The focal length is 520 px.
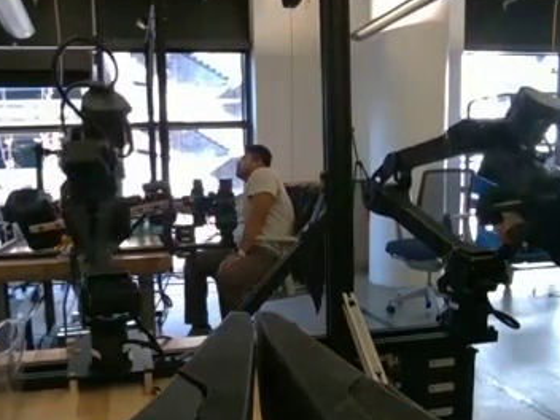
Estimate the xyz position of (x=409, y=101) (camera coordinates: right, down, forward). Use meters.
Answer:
(1.057, -0.899, 4.553)

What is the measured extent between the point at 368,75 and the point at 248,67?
3.473 ft

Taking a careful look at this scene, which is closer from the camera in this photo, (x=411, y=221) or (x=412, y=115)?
(x=411, y=221)

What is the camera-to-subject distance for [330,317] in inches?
32.55

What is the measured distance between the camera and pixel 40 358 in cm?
77.3

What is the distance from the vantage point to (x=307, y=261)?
0.834 metres

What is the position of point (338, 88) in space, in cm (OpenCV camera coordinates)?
(8.2, -17.8, 79.3)

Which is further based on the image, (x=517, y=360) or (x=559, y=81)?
(x=559, y=81)

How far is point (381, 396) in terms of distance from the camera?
6.8cm

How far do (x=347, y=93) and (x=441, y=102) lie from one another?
396.6 cm

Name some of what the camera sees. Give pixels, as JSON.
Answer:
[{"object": "seated person", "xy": [247, 225]}]

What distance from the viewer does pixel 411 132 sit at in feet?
14.896

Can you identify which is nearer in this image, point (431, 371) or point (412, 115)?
point (431, 371)

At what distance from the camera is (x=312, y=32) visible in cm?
430.0

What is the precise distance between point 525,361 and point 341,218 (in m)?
2.915

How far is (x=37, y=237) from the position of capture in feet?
1.942

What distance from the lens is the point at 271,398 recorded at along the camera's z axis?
8.6 centimetres

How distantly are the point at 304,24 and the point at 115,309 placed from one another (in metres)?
3.952
